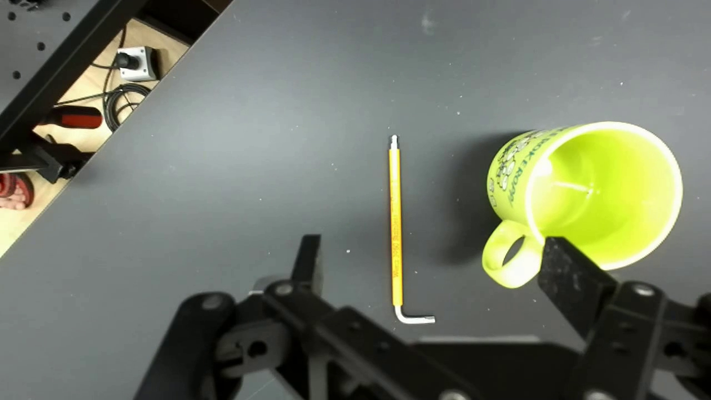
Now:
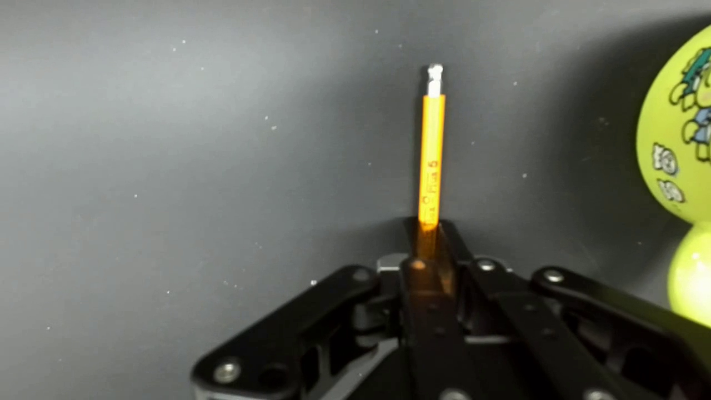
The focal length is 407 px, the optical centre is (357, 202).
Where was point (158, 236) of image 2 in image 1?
[268, 222]
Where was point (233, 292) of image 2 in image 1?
hidden
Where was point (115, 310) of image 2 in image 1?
[237, 262]
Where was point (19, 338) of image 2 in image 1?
[179, 277]
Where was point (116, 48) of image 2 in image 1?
[263, 127]
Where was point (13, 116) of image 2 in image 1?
[205, 156]
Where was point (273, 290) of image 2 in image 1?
[326, 255]
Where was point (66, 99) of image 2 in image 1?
[234, 149]
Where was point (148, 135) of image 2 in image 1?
[272, 169]
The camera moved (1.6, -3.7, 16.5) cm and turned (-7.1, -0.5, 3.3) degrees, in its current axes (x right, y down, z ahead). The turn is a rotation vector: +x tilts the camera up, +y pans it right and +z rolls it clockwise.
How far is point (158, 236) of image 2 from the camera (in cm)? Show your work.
In image 1: (268, 222)
Lens distortion: small
Corrected for the turn = (268, 222) rotated by (7.1, 0.5, -3.3) degrees = (271, 177)
Shift in x = 271 − 158 = 113 px
Pixels from centre = 271 − 357 = -86 px
Depth = (focal length × move right − pixels from centre × move ahead) / shift = (407 × 1.6 − (-86) × 16.5) / 113 = (651.2 − (-1419)) / 113 = 2070.2 / 113 = 18.3 cm
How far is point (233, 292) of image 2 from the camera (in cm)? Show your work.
In image 1: hidden, so can't triangulate
Depth by eye ≈ 18.7 cm
